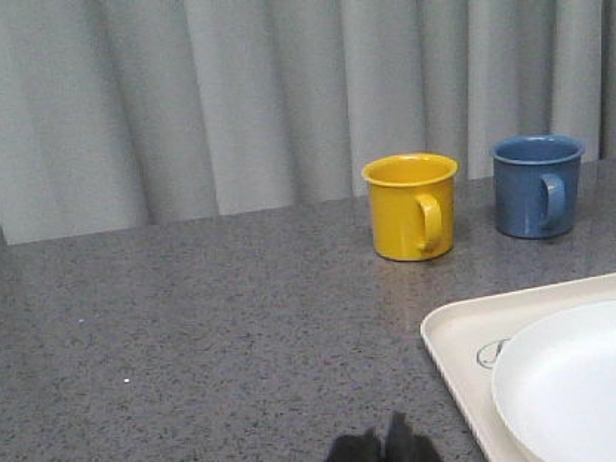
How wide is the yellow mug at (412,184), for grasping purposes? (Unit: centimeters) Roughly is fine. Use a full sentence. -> To grasp the yellow mug at (412,184), the gripper must open about 7 centimetres.
